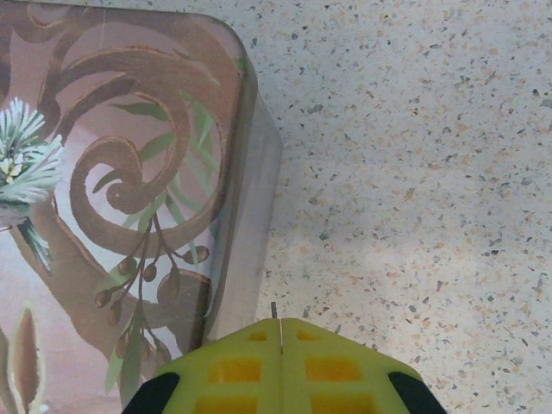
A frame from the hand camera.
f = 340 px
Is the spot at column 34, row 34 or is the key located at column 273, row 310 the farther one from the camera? The key located at column 273, row 310 is more distant.
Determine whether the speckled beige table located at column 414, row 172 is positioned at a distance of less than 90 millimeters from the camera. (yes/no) no
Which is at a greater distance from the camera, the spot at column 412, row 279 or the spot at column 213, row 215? My answer is the spot at column 412, row 279.
